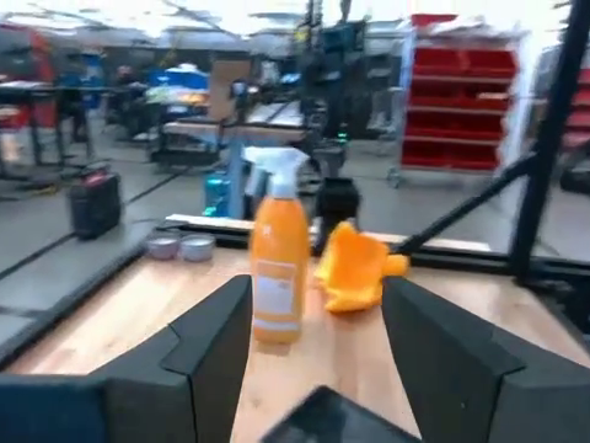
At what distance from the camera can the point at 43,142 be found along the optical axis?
15.121ft

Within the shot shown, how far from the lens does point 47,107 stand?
4.485 metres

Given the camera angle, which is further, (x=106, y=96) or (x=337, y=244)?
(x=106, y=96)

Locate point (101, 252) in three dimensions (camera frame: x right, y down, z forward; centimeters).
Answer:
(-142.5, 23.1, 289.1)

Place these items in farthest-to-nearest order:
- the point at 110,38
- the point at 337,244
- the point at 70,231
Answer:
the point at 110,38
the point at 70,231
the point at 337,244

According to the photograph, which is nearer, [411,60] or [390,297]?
[390,297]

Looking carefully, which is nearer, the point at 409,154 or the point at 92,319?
the point at 92,319

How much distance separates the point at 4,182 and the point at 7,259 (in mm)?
2078

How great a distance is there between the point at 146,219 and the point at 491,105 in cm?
410.9

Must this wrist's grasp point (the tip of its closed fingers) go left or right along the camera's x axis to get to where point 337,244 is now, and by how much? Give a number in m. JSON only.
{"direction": "right", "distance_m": 0.065}

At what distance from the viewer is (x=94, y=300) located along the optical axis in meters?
0.629

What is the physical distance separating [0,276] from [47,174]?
7.803 ft

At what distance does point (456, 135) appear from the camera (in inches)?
194.86

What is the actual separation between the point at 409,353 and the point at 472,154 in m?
5.436

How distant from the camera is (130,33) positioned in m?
4.830

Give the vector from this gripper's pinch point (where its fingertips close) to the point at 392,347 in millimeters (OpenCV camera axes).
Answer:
(16, 11, -10)

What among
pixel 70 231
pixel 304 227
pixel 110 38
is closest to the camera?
pixel 304 227

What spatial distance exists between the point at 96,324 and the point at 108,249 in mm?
2620

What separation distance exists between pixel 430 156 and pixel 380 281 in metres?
4.721

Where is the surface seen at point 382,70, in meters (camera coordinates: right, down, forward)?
(0.135, -0.232, 0.616)

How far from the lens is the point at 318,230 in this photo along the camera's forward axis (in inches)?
31.89

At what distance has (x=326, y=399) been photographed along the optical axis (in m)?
0.451

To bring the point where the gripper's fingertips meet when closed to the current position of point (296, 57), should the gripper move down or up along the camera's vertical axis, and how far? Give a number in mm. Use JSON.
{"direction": "up", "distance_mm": 284}

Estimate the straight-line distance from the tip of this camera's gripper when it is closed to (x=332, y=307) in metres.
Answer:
0.536

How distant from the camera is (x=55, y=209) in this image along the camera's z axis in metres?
3.706

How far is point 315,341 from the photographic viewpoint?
1.846 ft

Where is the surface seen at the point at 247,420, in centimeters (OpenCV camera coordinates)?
(-5.1, 21.3, 42.2)
